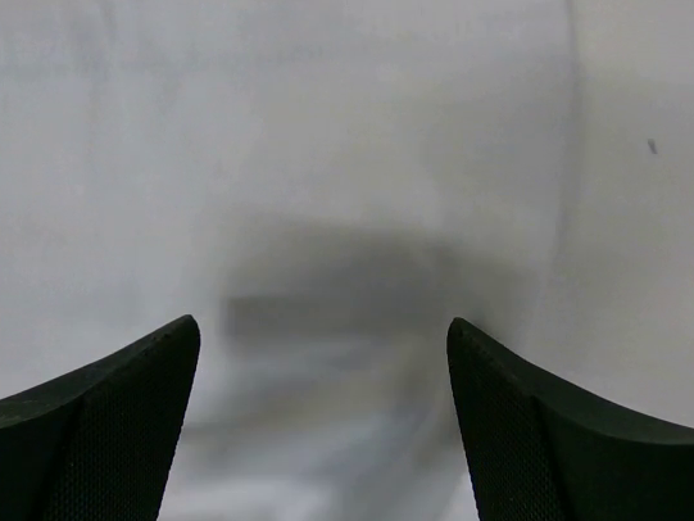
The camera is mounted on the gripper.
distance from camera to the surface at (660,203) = 6 inches
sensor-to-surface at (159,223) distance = 7 inches
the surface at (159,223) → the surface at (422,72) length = 4 inches
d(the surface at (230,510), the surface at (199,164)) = 5 inches
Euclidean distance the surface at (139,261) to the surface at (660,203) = 7 inches
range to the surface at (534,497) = 3 inches
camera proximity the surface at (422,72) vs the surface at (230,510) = the surface at (422,72)
